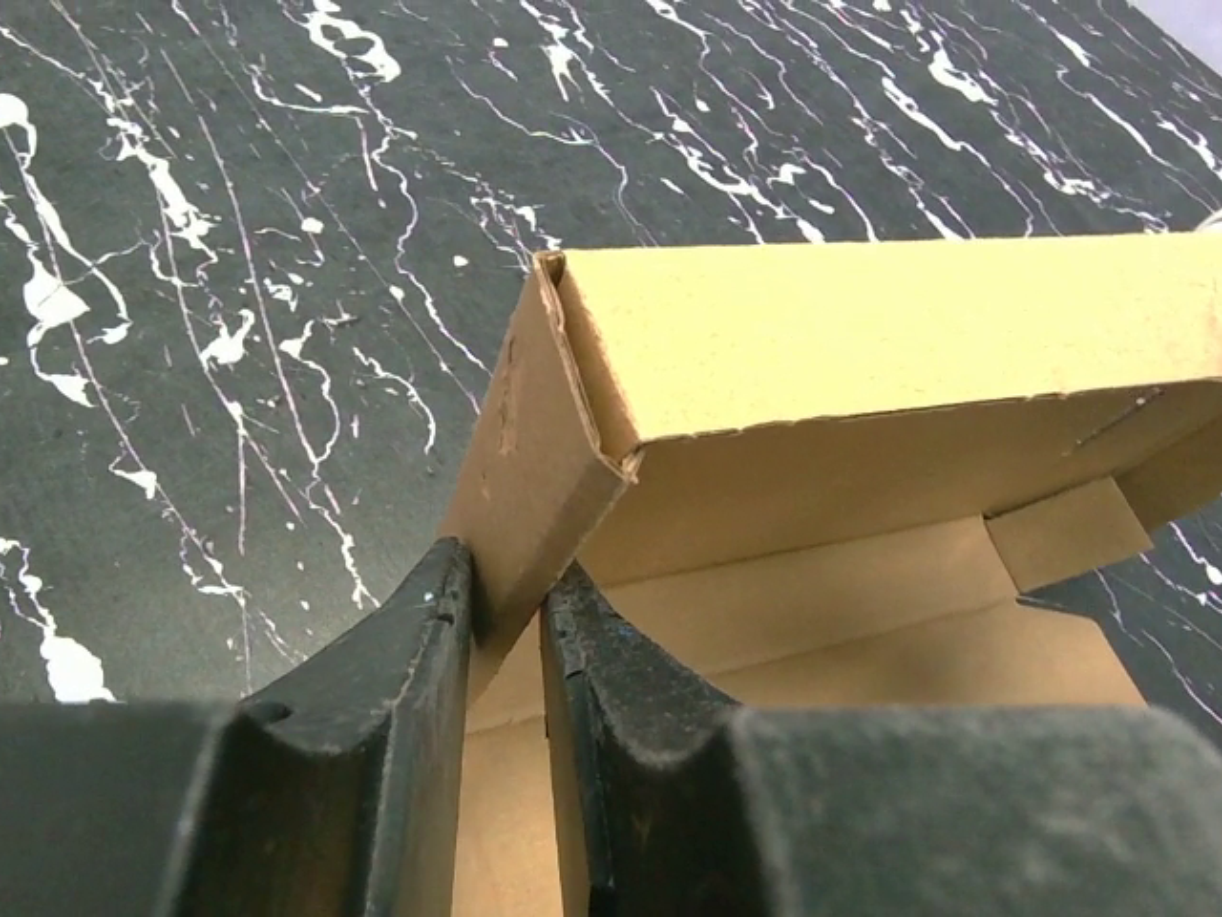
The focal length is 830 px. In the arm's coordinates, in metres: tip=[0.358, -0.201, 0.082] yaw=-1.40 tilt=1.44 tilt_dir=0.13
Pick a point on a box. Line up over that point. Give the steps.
Box: at (974, 386)
Spot straight below the gripper: (504, 564)
Gap right in the image ≈ 0.052 m
Gap up in the image ≈ 0.005 m
Image right, in the arm's axes = (cos(yaw), sin(yaw)) = (cos(-1.40), sin(-1.40)) = (0.170, -0.985)
Image up, in the arm's axes = (-sin(yaw), cos(yaw)) = (0.985, 0.170)
Move = gap right × image right + gap up × image up = 0.052 × (0.170, -0.985) + 0.005 × (0.985, 0.170) = (0.014, -0.050) m
New position = tip + move = (0.358, -0.201) + (0.014, -0.050) = (0.372, -0.251) m
Distance to move = √(0.014² + (-0.050)²) = 0.052 m
Lined up before moving (within 0.02 m)? 0.052 ≥ 0.02, so no
